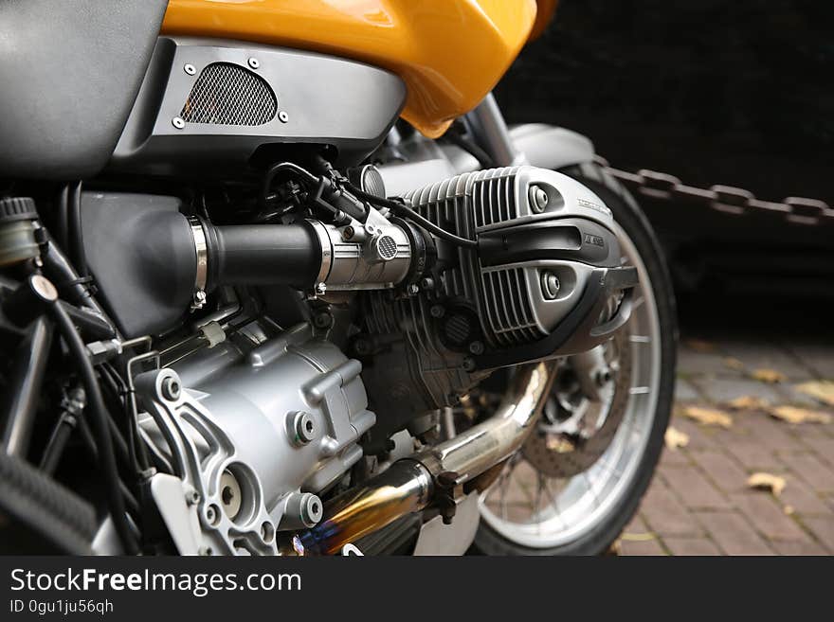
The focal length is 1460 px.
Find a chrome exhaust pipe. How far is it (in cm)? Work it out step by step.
Pixel: (434, 469)
Edges: (305, 552), (553, 374)
Size in pixels = √((553 - 305)² + (552 - 374)²) = 305 px
Real size ≈ 31.0 cm
Depth = focal length × real size / size in pixels = 1460 × 31.0 / 305 = 148.4 cm
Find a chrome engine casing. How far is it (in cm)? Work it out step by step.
Pixel: (251, 437)
Edges: (168, 526), (338, 348)
Size in pixels = √((338 - 168)² + (526 - 348)²) = 246 px
Real size ≈ 21.7 cm
Depth = focal length × real size / size in pixels = 1460 × 21.7 / 246 = 128.8 cm
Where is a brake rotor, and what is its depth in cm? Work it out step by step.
Pixel: (581, 419)
Edges: (541, 472), (630, 342)
Size in pixels = √((630 - 541)² + (472 - 342)²) = 158 px
Real size ≈ 21.7 cm
Depth = focal length × real size / size in pixels = 1460 × 21.7 / 158 = 200.5 cm
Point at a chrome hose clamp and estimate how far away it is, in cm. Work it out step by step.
Pixel: (200, 262)
Edges: (197, 217), (201, 308)
Size in pixels = √((201 - 197)² + (308 - 217)²) = 91 px
Real size ≈ 7.7 cm
Depth = focal length × real size / size in pixels = 1460 × 7.7 / 91 = 123.5 cm
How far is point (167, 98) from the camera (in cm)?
123.7
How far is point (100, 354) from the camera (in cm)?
113.7
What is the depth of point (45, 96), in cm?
115.6
